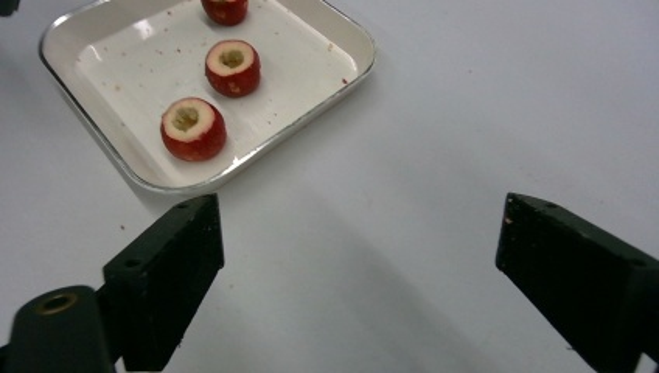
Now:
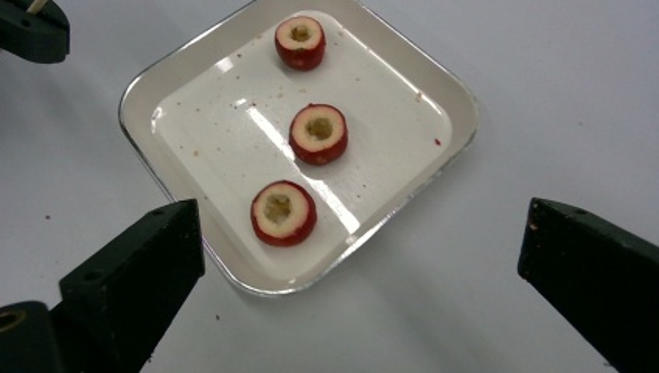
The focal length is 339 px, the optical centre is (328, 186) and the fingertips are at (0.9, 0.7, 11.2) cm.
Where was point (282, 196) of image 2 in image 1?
[191, 109]
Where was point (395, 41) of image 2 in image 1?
[311, 1]
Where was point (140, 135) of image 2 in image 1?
[63, 72]
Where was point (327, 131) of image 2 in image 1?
[238, 59]
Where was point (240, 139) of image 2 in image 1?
[162, 77]
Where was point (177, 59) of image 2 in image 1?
[108, 8]
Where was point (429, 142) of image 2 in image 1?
[337, 81]
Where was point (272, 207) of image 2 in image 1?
[182, 122]
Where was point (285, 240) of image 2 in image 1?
[190, 144]
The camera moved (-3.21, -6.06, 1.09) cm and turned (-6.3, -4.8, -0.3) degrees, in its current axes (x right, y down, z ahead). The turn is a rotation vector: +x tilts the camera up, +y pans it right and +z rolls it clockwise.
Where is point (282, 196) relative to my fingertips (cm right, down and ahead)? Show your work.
In image 1: (191, 109)
Lens distortion: small
Without the rotation = (191, 109) rotated by (6.3, 4.8, 0.3) degrees = (220, 71)
Shift in y = 71 - 196 = -125 px
Pixels from centre = 71 - 186 = -115 px
Depth = (focal length * move down - pixels from centre * move ahead) / shift = (339 * (-6.06) - (-115) * 1.09) / (-125) = (-2054.34 - (-125.35)) / (-125) = -1928.99 / (-125) = 15.4 cm
Right of the camera = (x - centre x) * depth / focal length = (282 - 328) * 15.4 / 339 = -2.1 cm
Down from the camera = (y - centre y) * depth / focal length = (196 - 186) * 15.4 / 339 = 0.5 cm
From the fingertips = (right, down, depth) - fingertips = (-2.1, 0.5, 15.4) - (0.9, 0.7, 11.2) = (-3.0, -0.2, 4.2) cm
Between the fingers? no
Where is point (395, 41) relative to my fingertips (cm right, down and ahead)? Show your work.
In image 1: (311, 1)
Lens distortion: small
Without the rotation = (311, 1) rotated by (6.3, 4.8, 0.3) degrees = (340, -51)
Shift in y = -51 - 41 = -92 px
Pixels from centre = -51 - 186 = -237 px
Depth = (focal length * move down - pixels from centre * move ahead) / shift = (339 * (-6.06) - (-237) * 1.09) / (-92) = (-2054.34 - (-258.33)) / (-92) = -1796.01 / (-92) = 19.5 cm
Right of the camera = (x - centre x) * depth / focal length = (395 - 328) * 19.5 / 339 = 3.9 cm
Down from the camera = (y - centre y) * depth / focal length = (41 - 186) * 19.5 / 339 = -8.3 cm
From the fingertips = (right, down, depth) - fingertips = (3.9, -8.3, 19.5) - (0.9, 0.7, 11.2) = (3.0, -9.0, 8.3) cm
Between the fingers? no
